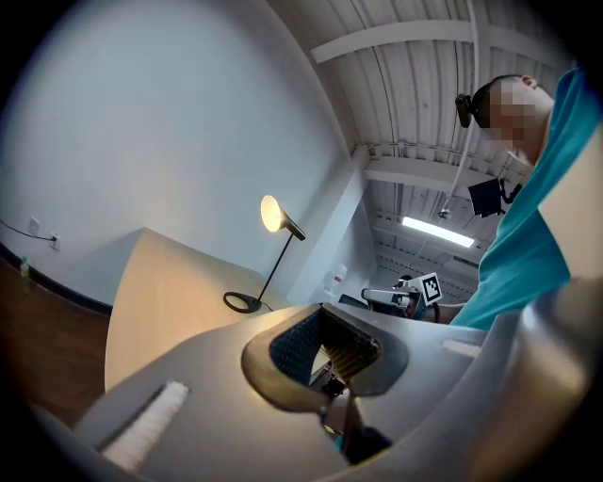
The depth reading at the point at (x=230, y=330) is 67 mm.
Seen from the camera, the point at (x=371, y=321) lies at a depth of 73 mm.
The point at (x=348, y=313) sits 84 mm from the camera.
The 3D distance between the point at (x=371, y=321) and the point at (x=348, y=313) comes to 16 mm.
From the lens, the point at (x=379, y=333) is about 61 mm away.
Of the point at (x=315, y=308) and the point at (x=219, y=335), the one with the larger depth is the point at (x=315, y=308).
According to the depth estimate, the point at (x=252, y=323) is 76 mm from the camera.
